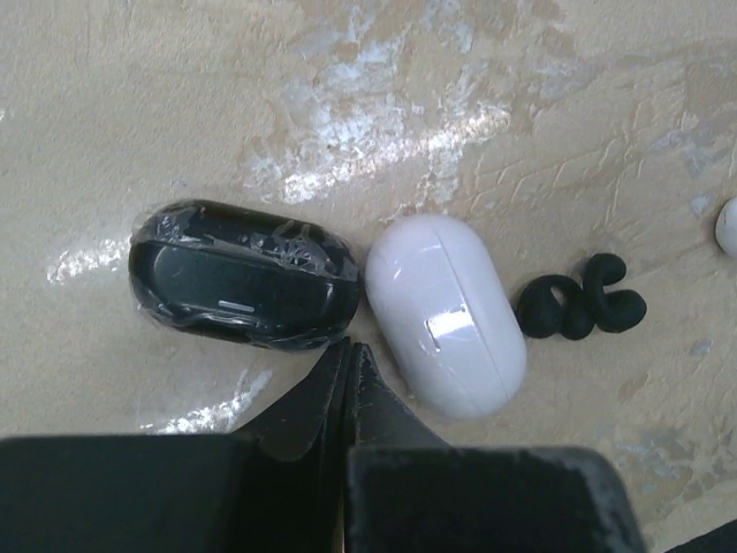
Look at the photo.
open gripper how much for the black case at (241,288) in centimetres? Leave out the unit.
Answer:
3.8
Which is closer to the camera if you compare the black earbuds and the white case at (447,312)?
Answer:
white case
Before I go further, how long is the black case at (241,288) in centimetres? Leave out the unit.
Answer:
6.5
